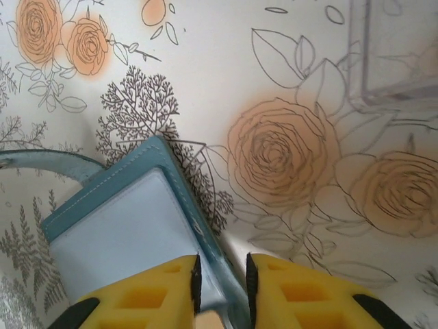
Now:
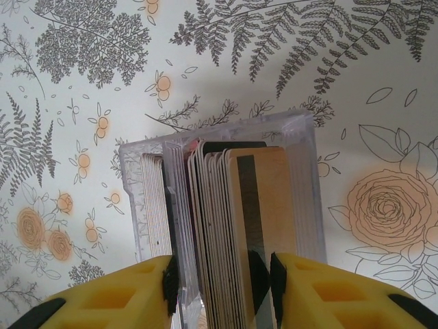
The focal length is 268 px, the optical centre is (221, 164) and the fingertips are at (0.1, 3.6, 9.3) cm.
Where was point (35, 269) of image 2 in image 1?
[45, 99]
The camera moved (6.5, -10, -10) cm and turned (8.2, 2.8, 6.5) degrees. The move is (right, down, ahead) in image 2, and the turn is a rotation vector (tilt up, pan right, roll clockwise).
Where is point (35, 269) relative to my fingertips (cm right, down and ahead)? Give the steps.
In image 1: (45, 99)
Lens distortion: small
With the camera's turn undone = (45, 99) rotated by (-8.2, -2.8, -6.5) degrees = (25, 158)
Disparity in y = 158 - 269 = -111 px
Pixels from centre = 158 - 164 = -6 px
Depth = (focal length * move down - pixels from centre * move ahead) / disparity = (268 * (-10) - (-6) * (-10)) / (-111) = (-2680 - 60) / (-111) = -2740 / (-111) = 24.7 cm
Right of the camera: about -17.3 cm
Down from the camera: about 9.8 cm
From the fingertips = (right, down, depth) - fingertips = (-17.3, 9.8, 24.7) - (0.1, 3.6, 9.3) = (-17.4, 6.2, 15.4) cm
Between the fingers? no
